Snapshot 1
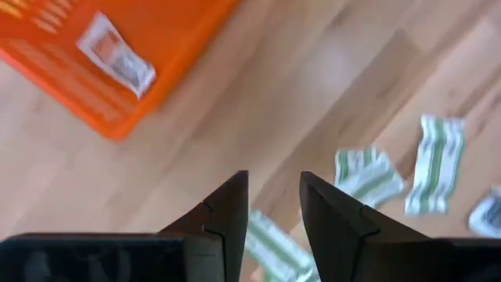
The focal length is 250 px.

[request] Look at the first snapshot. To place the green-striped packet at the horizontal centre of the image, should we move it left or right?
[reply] left
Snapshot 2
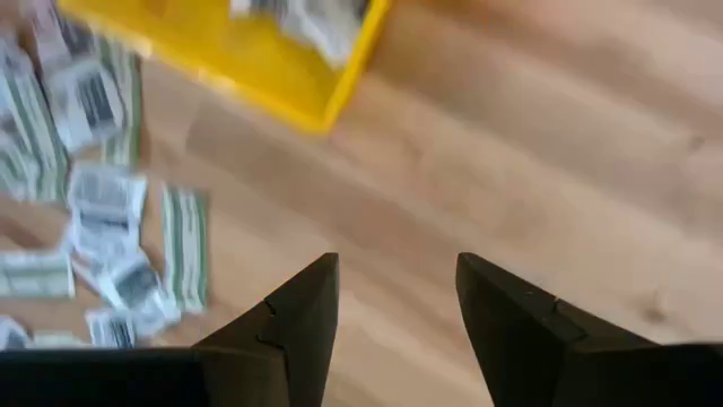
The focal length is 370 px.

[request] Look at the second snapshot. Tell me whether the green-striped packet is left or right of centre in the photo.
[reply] left
